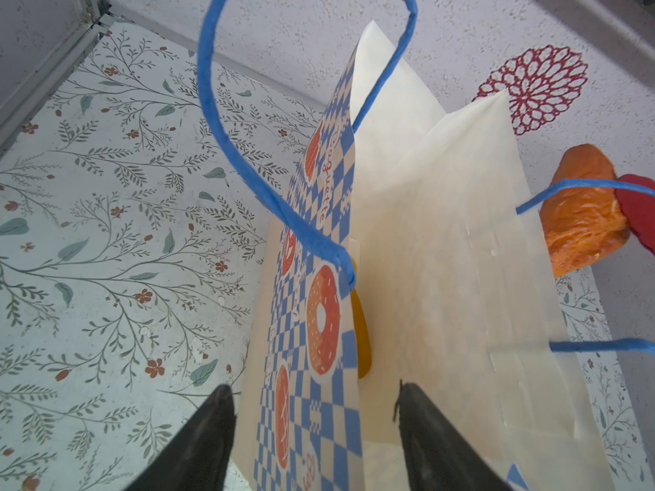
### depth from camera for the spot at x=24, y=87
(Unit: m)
That's 0.373 m.

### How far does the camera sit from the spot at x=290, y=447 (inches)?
It's roughly 4.9 in from the lens.

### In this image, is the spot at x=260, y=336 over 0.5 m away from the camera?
No

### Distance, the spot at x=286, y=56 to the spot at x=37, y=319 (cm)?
Best guess: 50.6 cm.

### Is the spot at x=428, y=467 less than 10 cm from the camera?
Yes

